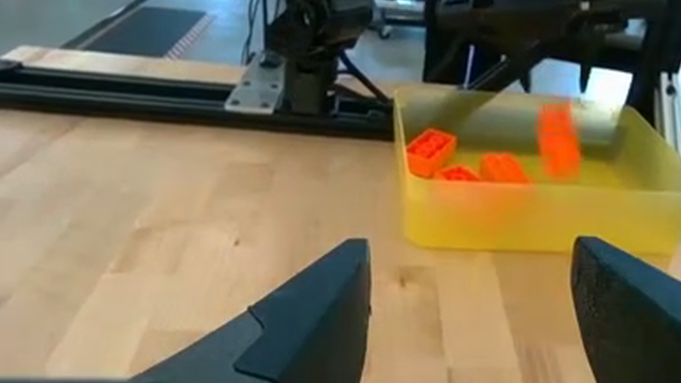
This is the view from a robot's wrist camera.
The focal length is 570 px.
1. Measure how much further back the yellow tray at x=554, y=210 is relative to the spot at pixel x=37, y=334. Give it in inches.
2.3 in.
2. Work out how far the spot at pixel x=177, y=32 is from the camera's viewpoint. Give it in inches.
129.2 in.
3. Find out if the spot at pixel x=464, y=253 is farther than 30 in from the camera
No.
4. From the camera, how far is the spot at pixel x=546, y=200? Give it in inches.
16.6 in.
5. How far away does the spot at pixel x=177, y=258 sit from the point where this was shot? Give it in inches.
17.1 in.
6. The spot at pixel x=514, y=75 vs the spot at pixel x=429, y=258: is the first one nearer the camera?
No.
